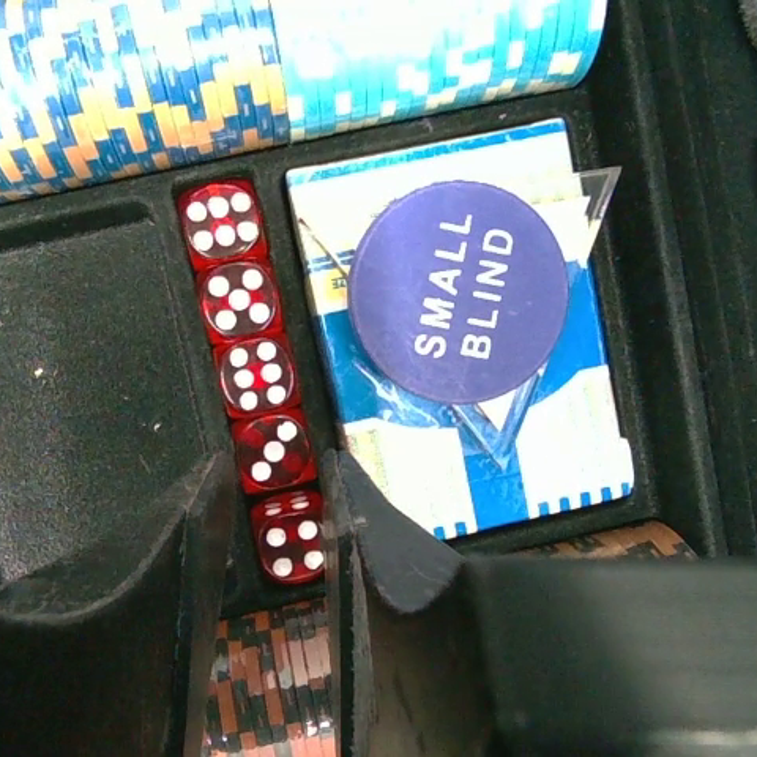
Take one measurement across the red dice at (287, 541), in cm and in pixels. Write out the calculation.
Actual size ≈ 2.1 cm
Edge pixels: (286, 493), (289, 584)
Size in pixels = sqrt((289 - 286)^2 + (584 - 493)^2) = 91 px
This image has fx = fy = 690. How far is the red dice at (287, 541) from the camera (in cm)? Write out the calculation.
Depth = focal length * actual size / size in pixels = 690 * 2.1 / 91 = 15.9 cm
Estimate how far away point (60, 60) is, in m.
0.13
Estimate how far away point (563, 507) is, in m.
0.16
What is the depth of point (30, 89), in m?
0.13
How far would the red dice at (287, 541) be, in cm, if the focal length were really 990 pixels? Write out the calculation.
Depth = focal length * actual size / size in pixels = 990 * 2.1 / 91 = 22.8 cm
